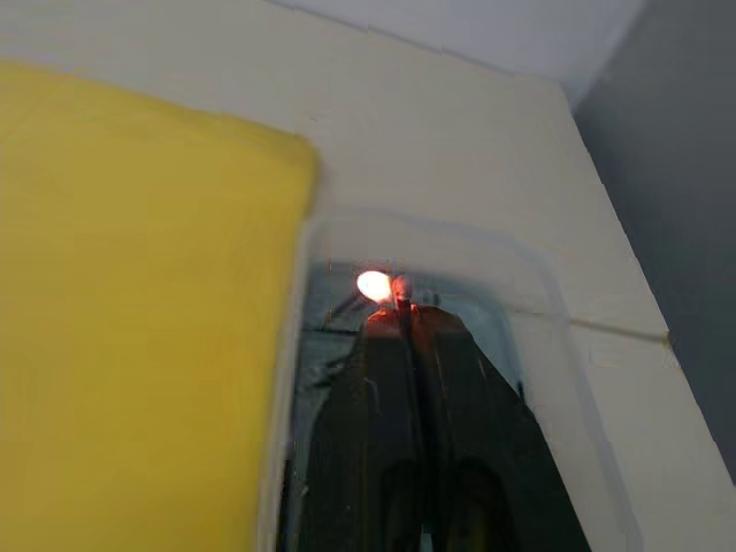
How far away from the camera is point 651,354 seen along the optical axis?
0.330m

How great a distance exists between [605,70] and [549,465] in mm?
653

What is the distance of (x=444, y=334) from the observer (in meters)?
0.076

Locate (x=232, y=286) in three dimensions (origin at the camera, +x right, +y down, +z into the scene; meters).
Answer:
(-0.075, 0.008, 0.249)

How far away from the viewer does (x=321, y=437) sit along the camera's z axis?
6.3 centimetres

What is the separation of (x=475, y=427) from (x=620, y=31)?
2.103 ft

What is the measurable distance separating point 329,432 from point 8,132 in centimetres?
33.0

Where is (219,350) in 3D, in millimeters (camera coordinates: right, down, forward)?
(-75, 38, 224)

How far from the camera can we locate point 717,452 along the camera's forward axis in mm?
290

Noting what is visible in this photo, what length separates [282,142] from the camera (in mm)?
344

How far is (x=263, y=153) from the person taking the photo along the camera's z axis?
1.082 ft

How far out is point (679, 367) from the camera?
330mm

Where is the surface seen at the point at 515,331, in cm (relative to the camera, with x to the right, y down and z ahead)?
(9.0, 3.6, 27.6)

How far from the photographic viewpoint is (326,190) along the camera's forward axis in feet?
1.106

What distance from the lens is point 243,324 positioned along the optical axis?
0.236m

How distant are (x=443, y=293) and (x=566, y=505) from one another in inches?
8.86
